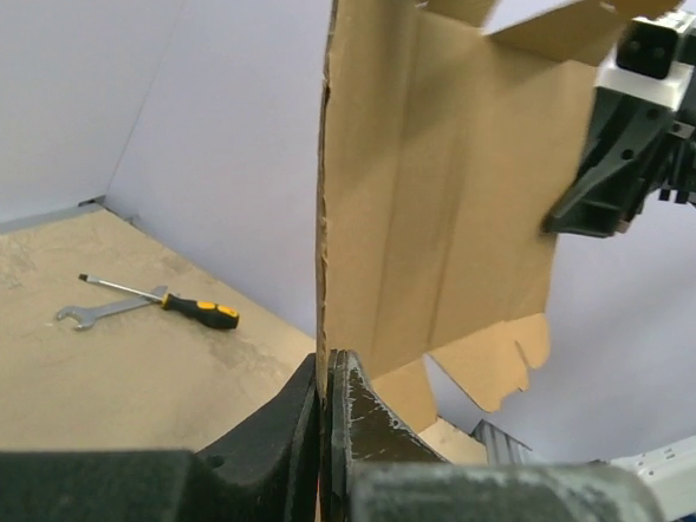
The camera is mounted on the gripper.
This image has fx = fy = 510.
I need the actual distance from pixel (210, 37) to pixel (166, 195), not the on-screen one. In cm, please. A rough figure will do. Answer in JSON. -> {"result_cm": 26}
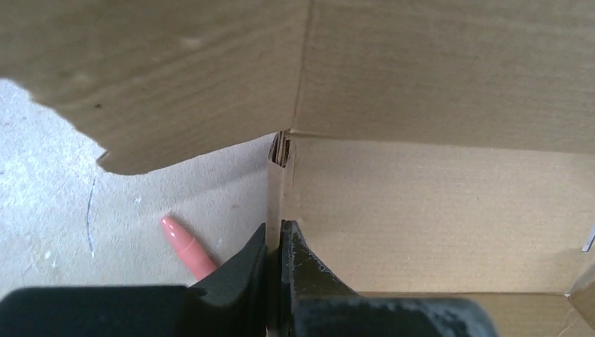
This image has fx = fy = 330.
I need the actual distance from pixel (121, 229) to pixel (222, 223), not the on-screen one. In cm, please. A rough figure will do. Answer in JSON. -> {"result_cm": 5}
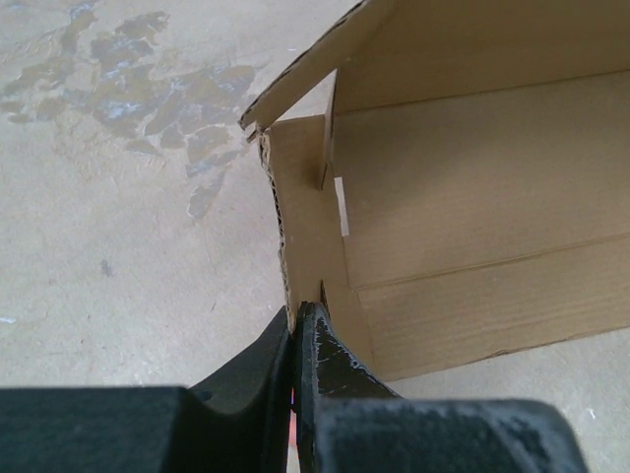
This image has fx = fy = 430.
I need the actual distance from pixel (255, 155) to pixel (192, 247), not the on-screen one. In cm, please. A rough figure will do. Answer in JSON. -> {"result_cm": 7}
